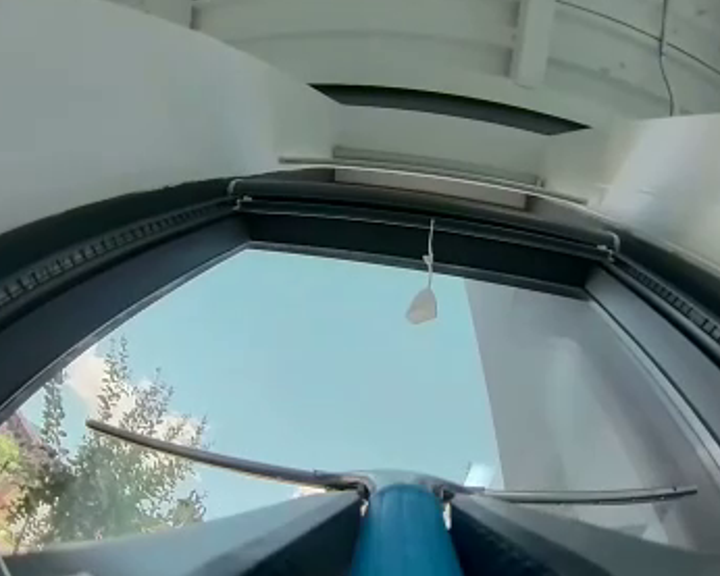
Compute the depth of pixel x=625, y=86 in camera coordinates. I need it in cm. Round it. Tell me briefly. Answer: Around 106cm.
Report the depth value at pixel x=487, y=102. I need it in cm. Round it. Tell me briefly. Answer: Estimated at 113cm.
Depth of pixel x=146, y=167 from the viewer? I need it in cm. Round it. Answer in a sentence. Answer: The camera is 40cm from pixel x=146, y=167.
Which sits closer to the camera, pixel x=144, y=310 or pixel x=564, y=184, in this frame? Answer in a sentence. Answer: Pixel x=144, y=310 is closest.
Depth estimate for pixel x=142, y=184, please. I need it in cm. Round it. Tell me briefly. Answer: Somewhere near 39cm.
